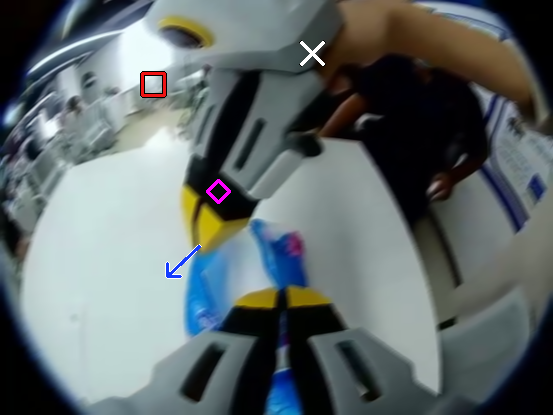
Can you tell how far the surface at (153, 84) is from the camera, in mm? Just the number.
2522
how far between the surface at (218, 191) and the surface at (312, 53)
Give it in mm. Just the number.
80
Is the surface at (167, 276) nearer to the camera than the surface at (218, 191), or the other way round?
surface at (218, 191)
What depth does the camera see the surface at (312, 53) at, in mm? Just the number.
48
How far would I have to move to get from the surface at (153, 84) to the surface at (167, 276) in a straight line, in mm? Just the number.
4442
